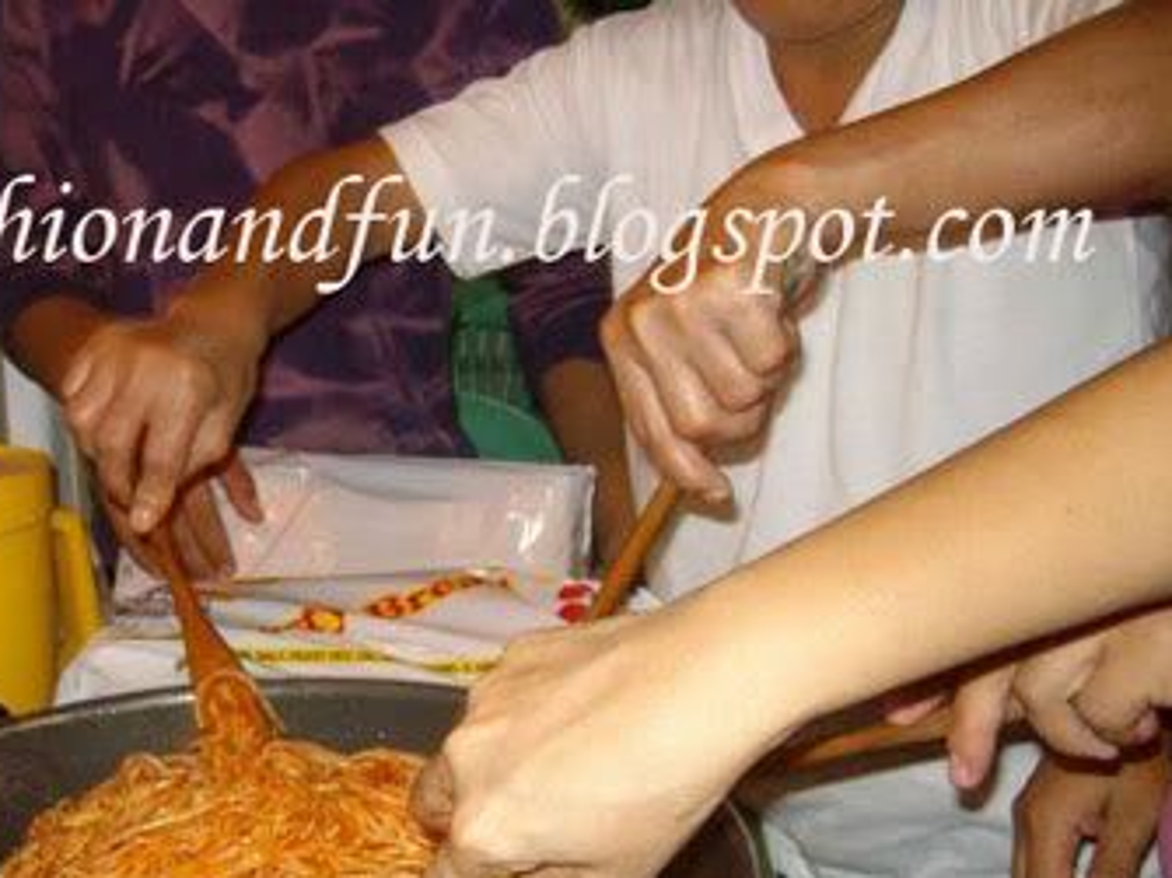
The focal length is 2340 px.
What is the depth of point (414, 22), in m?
1.797
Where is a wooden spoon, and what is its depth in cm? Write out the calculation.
Pixel: (211, 659)
Opposite edges: (155, 529), (250, 743)
Apparent size = √((250 − 155)² + (743 − 529)²) = 234 px
Real size ≈ 13.8 cm
Distance = focal length × real size / apparent size = 2340 × 13.8 / 234 = 138.0 cm
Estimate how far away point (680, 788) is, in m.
0.973
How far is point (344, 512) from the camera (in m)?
1.613
